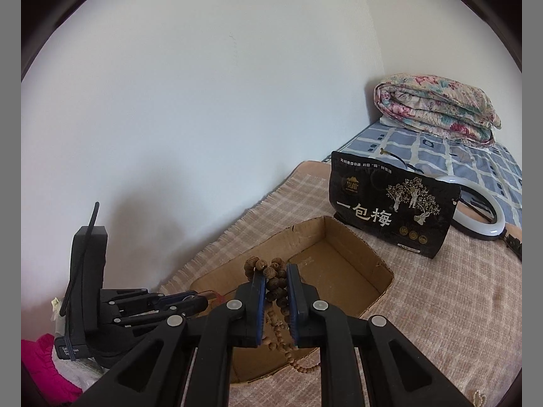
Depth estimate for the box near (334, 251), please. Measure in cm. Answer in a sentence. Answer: The depth is 32.1cm.
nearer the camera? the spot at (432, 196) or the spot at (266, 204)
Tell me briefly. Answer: Should be the spot at (432, 196).
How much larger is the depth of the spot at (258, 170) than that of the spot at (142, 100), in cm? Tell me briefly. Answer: Something like 24.6cm.
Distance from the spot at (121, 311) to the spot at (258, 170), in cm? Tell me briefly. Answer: approx 42.5cm
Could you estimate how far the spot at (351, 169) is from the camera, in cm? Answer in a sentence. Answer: I'd estimate 30.6cm.
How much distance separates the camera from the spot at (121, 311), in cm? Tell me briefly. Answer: 13.5cm or so.
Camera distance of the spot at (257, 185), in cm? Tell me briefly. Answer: Roughly 49.2cm from the viewpoint.
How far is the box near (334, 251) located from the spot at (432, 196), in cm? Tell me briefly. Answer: Best guess: 19.1cm.
